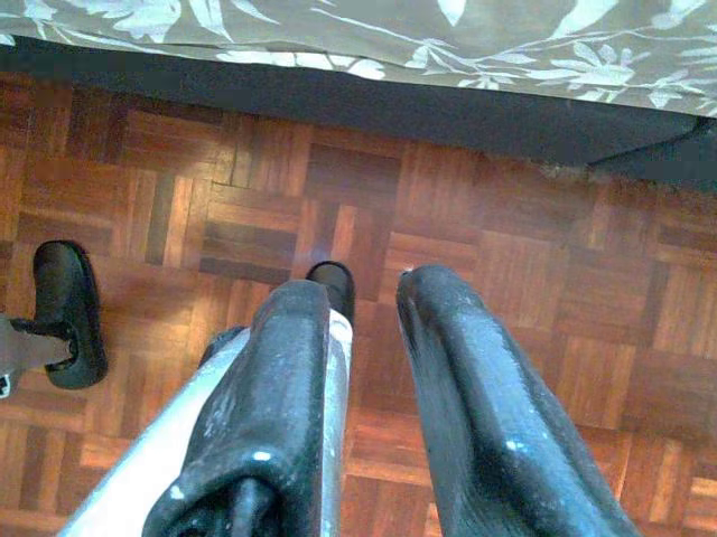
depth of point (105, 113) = 63.2cm
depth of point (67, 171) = 64.2cm
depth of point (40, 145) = 63.7cm
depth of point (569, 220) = 66.3cm
